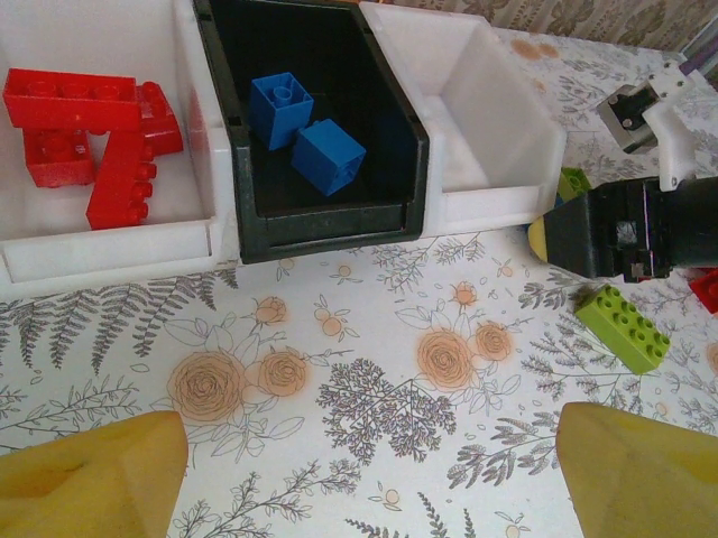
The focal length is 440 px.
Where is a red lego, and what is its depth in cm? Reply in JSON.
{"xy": [58, 157], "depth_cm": 25.1}
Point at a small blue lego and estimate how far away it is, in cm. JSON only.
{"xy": [328, 156], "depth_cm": 29.7}
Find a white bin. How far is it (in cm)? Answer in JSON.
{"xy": [146, 39], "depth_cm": 28.1}
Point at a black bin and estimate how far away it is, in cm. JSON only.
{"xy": [322, 42], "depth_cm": 32.5}
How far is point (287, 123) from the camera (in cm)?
30.8
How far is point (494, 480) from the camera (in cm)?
25.6
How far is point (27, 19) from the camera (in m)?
0.25
